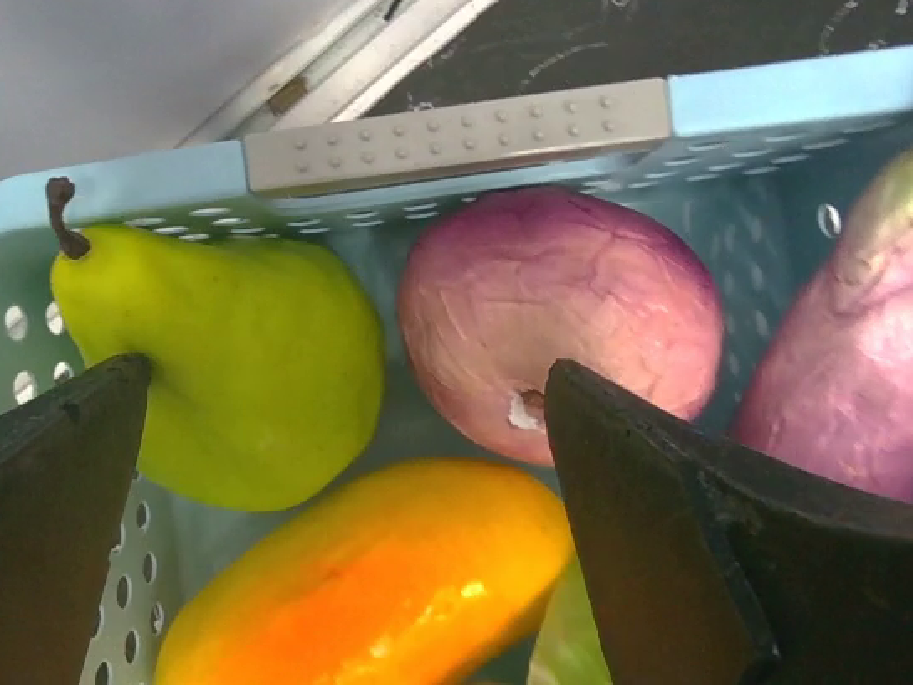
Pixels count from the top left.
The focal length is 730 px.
> What distance is the basket located at (814,81) from the camera at?
12.8 cm.
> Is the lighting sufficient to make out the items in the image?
Yes, the scene is lit brightly enough for the items to be seen clearly.
> Operator check: the basket located at (814,81) left or right of TCP?
Right.
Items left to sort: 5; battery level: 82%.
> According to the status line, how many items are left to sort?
There are 5 items left to sort.
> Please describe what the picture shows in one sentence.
Two dark gripper fingers are positioned over a perforated plastic basket holding a green pear, a yellow-orange fruit and purplish produce, some of which may be artificial.
> The pear located at (245,359) sits on which side of the fingers, left or right?
Left.
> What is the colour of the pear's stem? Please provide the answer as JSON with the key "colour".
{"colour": "brown"}
